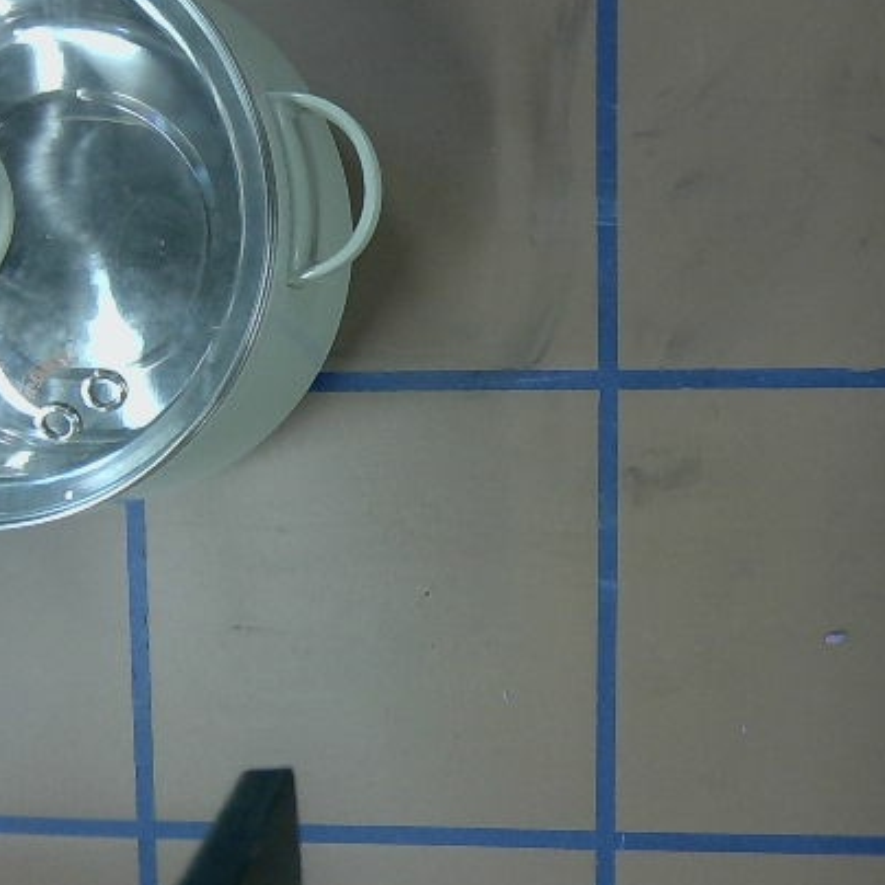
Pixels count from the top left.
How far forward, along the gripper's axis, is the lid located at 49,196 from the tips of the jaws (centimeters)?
26.0 cm
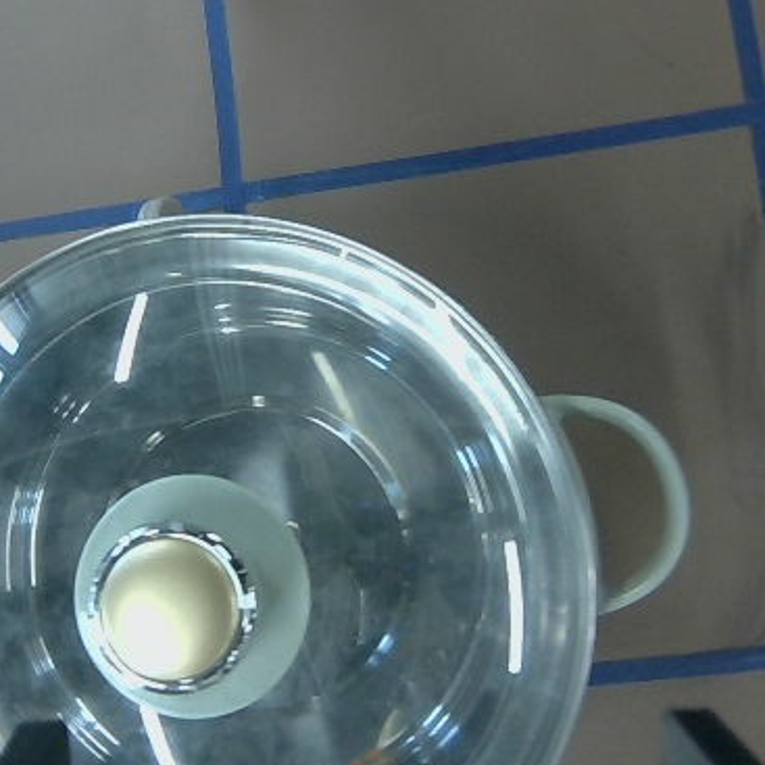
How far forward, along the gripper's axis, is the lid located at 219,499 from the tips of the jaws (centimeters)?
13.2 cm
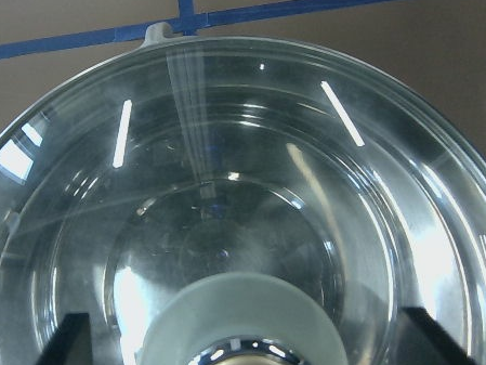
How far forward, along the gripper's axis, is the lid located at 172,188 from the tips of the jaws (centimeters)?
11.9 cm
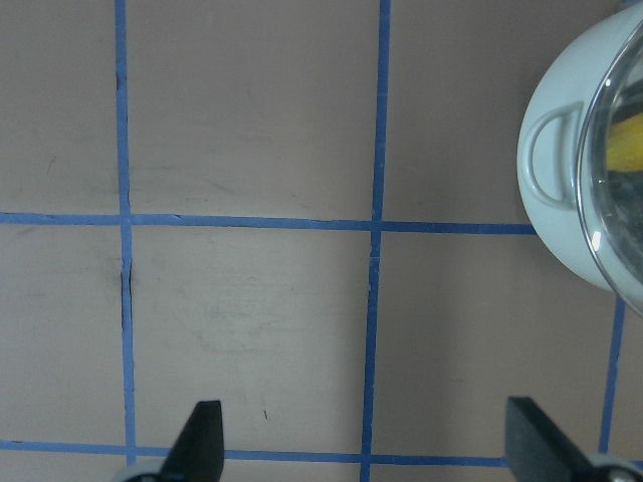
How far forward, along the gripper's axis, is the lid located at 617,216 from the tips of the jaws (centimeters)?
14.9 cm
